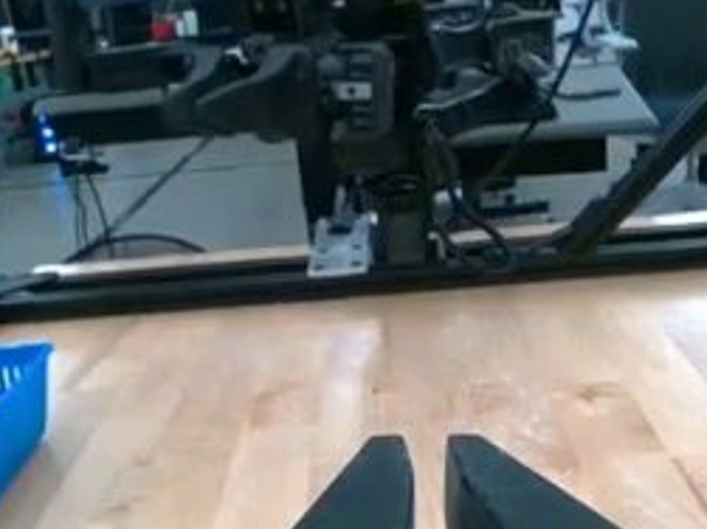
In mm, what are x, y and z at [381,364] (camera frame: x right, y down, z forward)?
(19, 68, 619)

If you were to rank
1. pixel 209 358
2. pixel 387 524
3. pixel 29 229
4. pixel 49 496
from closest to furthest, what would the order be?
pixel 387 524, pixel 49 496, pixel 209 358, pixel 29 229

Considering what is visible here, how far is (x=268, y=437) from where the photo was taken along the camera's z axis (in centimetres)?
52.9

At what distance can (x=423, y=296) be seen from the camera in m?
0.748

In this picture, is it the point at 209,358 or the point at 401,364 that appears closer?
the point at 401,364

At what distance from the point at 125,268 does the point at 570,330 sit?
0.429 m

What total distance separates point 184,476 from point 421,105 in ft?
1.199

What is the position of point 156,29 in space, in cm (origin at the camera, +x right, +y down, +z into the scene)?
(-27.3, -32.3, 126.7)

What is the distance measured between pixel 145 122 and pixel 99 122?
0.060m

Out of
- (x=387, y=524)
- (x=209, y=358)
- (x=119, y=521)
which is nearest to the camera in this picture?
(x=387, y=524)

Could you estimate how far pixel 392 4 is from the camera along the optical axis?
0.675m

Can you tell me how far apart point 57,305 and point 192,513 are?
1.273ft

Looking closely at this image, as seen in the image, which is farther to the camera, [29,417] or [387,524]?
[29,417]

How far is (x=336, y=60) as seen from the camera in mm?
589

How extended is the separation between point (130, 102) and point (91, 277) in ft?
1.311

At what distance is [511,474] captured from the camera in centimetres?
9.1

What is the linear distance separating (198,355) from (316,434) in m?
0.171

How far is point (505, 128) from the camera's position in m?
1.036

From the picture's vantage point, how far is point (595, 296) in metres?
0.711

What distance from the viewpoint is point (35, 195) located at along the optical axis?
17.361 feet

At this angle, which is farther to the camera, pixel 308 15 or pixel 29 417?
pixel 308 15

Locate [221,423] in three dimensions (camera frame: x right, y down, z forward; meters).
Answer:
(-0.081, 0.098, 0.552)

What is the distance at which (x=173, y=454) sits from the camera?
520mm
